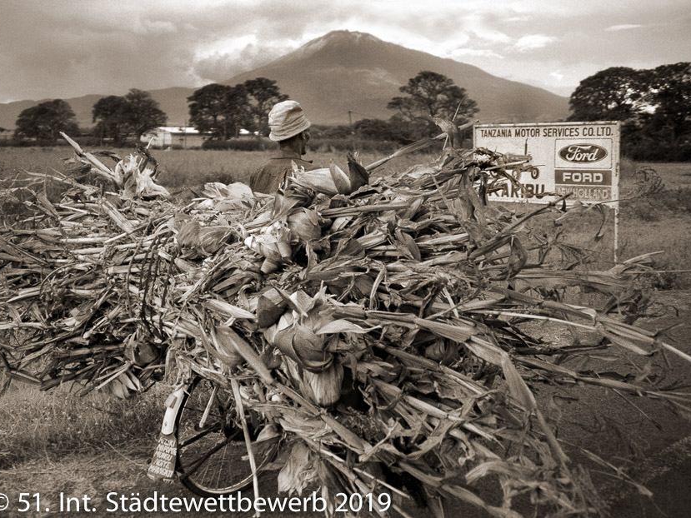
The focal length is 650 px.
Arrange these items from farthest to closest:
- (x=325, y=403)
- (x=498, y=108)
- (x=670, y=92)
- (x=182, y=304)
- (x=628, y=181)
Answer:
(x=670, y=92)
(x=628, y=181)
(x=498, y=108)
(x=182, y=304)
(x=325, y=403)

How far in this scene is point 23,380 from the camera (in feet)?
11.4

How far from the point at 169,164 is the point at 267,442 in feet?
70.4

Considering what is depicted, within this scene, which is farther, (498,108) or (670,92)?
(670,92)

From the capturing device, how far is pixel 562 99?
97.6ft

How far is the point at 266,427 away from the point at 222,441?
38.3 inches

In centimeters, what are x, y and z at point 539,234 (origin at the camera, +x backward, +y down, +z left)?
(-271, -10, -81)

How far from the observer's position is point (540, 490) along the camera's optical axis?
191 centimetres

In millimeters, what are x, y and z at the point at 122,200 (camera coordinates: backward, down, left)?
(-3431, -311, 1183)

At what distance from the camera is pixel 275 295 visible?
2.29m

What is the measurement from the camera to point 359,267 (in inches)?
92.5

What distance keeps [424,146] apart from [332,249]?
21.1 inches

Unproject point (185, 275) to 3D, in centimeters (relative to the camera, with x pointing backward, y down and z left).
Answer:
(-276, 7, 68)

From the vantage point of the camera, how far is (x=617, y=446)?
3.59 meters

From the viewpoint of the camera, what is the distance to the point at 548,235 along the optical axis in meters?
2.58

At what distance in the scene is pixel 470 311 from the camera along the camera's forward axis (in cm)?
225

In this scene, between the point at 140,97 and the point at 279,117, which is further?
the point at 140,97

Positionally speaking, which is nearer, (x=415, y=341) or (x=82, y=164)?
(x=415, y=341)

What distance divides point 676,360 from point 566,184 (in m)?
3.35

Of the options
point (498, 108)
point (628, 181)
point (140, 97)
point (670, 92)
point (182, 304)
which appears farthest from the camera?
point (140, 97)

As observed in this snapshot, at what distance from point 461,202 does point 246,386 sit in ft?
3.75

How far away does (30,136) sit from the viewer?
19632mm

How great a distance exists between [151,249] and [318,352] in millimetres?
1173
